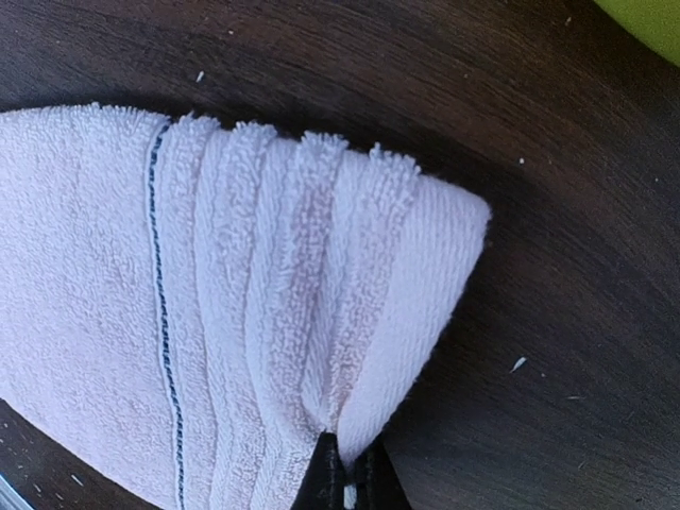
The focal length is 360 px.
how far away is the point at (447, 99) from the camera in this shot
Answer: ~70 millimeters.
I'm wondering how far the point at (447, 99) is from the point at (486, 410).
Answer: ~78 millimeters.
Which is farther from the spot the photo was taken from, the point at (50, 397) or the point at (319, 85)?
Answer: The point at (50, 397).
